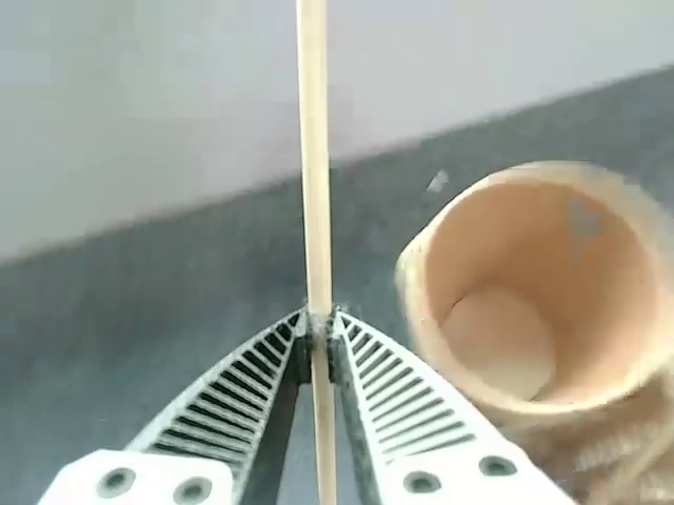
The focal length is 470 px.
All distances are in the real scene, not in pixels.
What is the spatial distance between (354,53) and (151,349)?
0.874ft

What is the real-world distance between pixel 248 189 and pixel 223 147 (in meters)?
0.040

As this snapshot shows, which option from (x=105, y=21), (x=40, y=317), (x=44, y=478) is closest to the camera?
(x=105, y=21)

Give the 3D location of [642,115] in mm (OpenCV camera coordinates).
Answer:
(227, -101, 352)

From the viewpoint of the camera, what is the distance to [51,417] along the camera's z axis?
1.178 feet

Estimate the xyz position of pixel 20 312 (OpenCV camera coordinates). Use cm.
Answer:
(-26.8, 5.1, 40.6)

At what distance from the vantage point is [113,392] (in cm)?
35.6

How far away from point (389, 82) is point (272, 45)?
0.298 ft

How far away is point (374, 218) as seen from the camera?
14.48 inches

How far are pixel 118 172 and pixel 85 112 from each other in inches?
2.23

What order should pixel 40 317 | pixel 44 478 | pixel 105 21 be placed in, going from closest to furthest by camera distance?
pixel 105 21
pixel 44 478
pixel 40 317

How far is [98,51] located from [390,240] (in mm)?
240

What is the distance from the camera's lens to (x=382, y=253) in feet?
1.162

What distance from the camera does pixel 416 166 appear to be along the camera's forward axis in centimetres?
37.7

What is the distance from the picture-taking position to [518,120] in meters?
0.373

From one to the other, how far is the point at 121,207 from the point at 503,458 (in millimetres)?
421

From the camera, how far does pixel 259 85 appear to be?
0.353m

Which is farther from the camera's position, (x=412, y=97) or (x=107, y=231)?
(x=107, y=231)

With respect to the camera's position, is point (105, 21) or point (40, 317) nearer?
point (105, 21)

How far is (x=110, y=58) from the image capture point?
32.6 centimetres

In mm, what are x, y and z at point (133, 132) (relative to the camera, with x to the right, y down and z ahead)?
(-158, -94, 372)

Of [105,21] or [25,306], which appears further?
[25,306]

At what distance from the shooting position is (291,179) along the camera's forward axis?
40.2 cm
